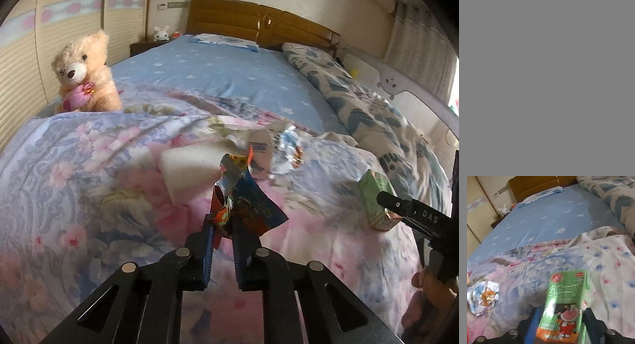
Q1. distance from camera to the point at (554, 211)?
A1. 74.5 centimeters

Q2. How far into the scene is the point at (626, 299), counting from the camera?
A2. 11.2 centimeters

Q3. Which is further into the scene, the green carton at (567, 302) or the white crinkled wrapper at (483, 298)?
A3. the white crinkled wrapper

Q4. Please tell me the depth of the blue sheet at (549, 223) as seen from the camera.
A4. 61.2 centimeters

